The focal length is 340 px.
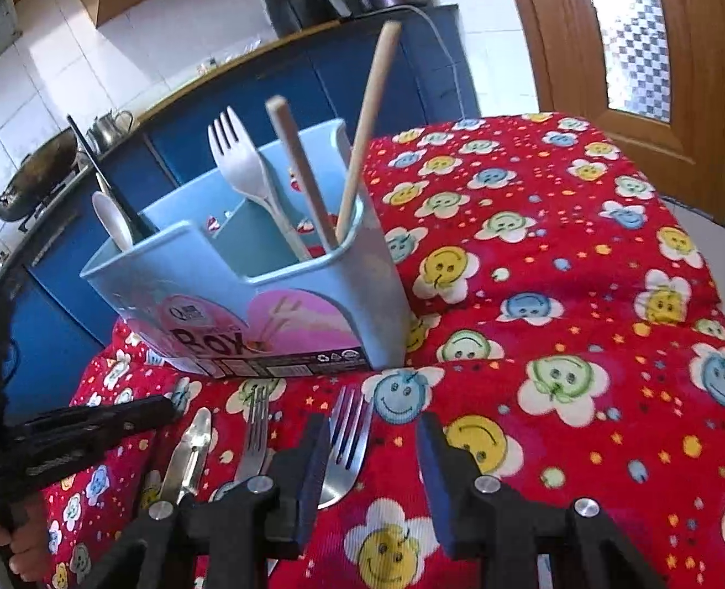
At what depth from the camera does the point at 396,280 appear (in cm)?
18.6

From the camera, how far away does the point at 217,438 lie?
0.565 ft

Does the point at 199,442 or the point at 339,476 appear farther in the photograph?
the point at 199,442

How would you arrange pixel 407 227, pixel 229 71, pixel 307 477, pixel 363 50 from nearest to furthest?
1. pixel 307 477
2. pixel 407 227
3. pixel 229 71
4. pixel 363 50

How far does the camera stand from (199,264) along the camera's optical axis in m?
0.131

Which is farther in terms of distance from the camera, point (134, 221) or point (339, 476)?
point (134, 221)

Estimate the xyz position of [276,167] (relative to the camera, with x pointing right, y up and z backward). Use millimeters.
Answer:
(-44, 66, -163)

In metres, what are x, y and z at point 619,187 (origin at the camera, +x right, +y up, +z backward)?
(0.196, 0.090, -0.198)

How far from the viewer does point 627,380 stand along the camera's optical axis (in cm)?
11.0

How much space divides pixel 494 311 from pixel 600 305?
0.065 m

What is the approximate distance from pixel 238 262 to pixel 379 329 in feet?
0.249

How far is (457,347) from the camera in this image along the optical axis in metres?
0.178

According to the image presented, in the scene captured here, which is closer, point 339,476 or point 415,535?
point 415,535

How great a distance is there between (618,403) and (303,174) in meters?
0.145

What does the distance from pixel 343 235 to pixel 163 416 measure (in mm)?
162

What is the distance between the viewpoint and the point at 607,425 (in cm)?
10.2

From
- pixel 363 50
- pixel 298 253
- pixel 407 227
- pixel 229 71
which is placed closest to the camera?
pixel 298 253

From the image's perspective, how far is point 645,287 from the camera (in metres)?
0.144

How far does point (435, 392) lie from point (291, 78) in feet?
2.904

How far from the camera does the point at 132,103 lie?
2.746ft

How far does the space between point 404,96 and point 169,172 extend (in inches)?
31.14

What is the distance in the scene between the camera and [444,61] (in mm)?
1073

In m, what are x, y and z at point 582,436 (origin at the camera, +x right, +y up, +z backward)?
(0.087, -0.053, -0.104)
